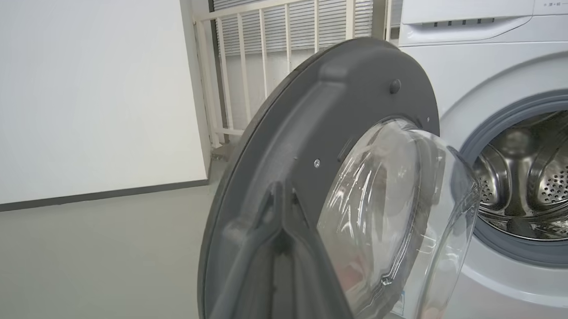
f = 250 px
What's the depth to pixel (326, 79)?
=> 210 millimeters
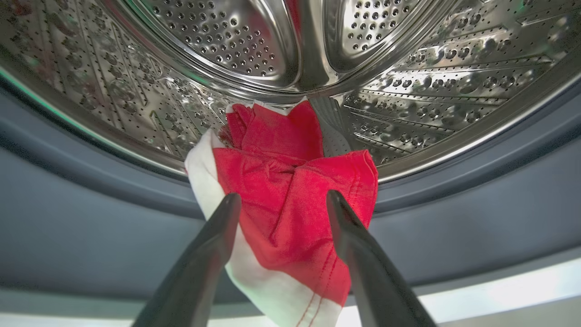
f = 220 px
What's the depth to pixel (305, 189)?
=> 167 millimeters
